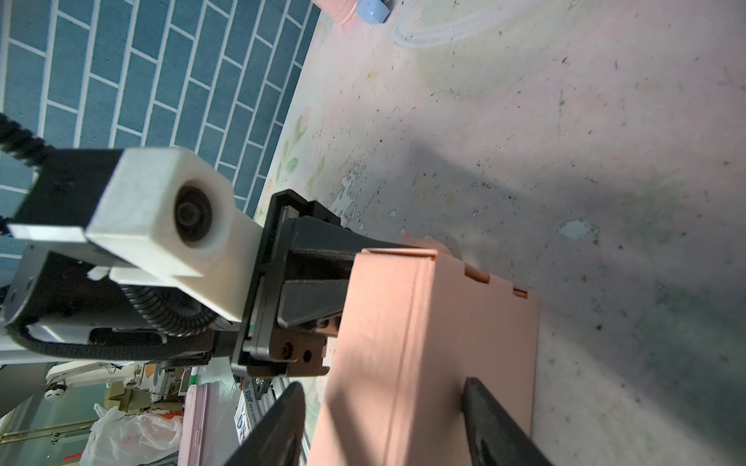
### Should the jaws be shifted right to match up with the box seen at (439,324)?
yes

